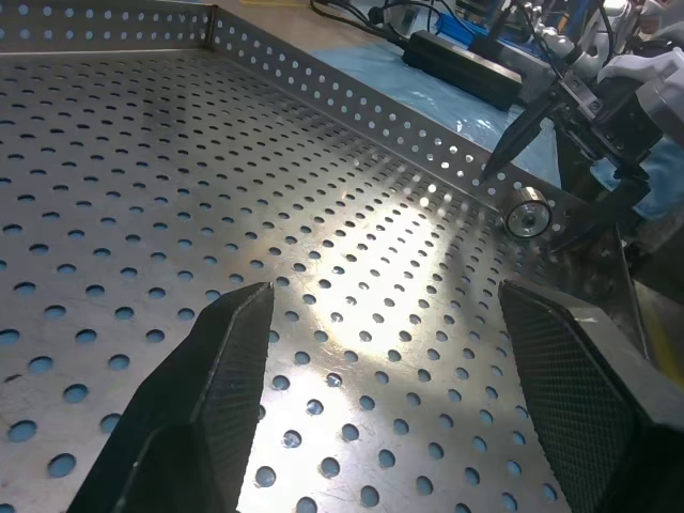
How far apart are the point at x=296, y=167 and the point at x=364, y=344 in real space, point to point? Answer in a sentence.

It's about 14.8 centimetres.

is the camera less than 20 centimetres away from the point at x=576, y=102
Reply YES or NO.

NO

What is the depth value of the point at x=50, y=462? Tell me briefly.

Depth: 11.2 centimetres.

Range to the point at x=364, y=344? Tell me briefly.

Depth: 18.6 centimetres.

